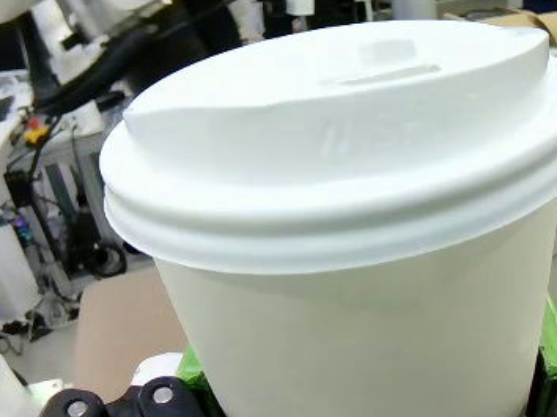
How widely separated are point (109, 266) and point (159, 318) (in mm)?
1350

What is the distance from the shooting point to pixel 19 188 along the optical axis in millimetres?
2121

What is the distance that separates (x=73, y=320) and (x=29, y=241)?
43.9 cm

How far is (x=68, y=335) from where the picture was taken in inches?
83.70

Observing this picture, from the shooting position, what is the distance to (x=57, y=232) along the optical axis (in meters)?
2.27

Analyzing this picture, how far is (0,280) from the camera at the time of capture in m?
2.26

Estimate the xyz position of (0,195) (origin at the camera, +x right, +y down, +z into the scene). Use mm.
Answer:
(-1201, -31, 2284)

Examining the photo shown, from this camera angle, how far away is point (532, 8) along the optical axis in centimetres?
179.8

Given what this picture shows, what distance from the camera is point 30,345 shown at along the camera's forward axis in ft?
6.89

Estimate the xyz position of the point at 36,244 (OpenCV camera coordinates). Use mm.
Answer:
(-1051, 171, 2349)

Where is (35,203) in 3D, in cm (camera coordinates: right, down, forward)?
(-97.6, -0.3, 216.7)

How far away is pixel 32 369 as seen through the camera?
78.07 inches

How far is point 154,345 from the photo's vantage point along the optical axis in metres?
0.81

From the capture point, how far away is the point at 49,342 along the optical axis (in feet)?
6.89
